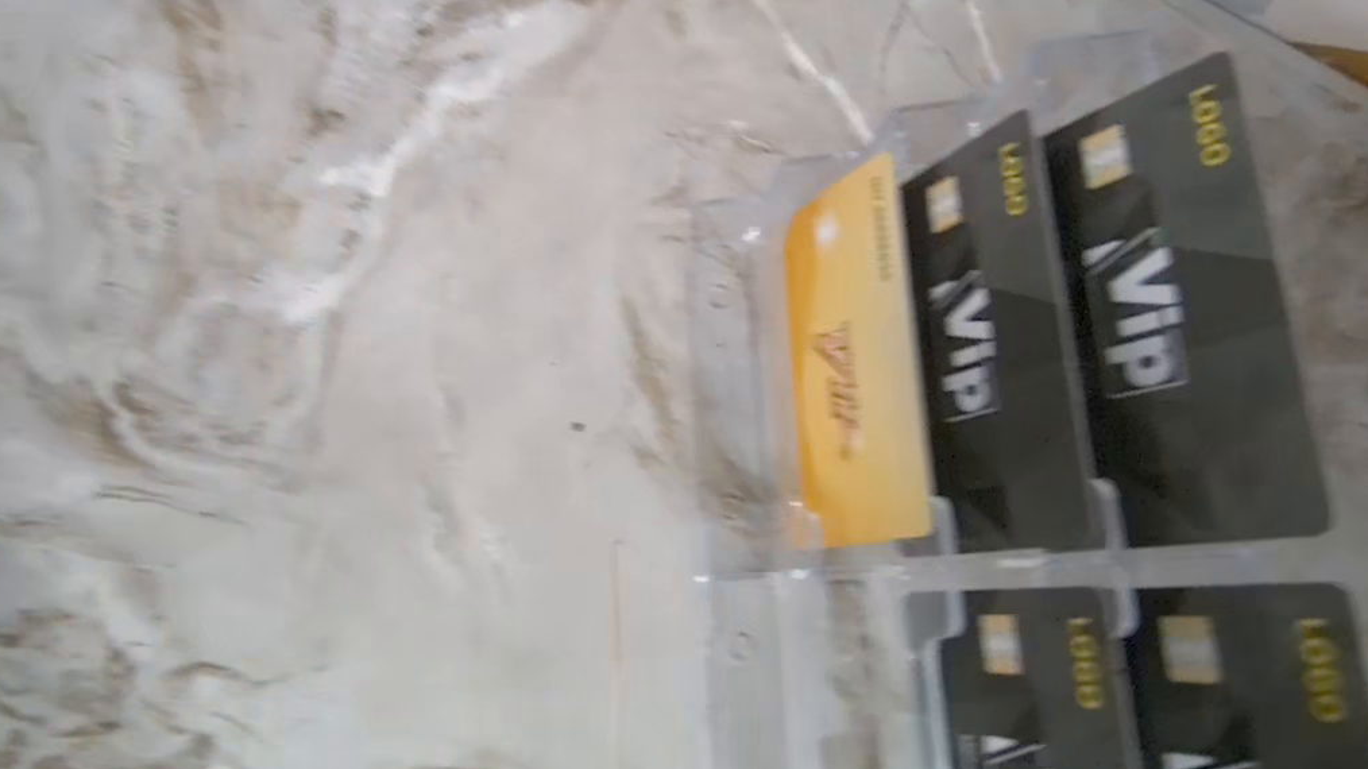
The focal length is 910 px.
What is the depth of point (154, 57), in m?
0.33
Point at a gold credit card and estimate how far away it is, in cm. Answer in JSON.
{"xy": [860, 409], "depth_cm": 22.0}
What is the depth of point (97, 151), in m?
0.33
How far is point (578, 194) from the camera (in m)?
0.30
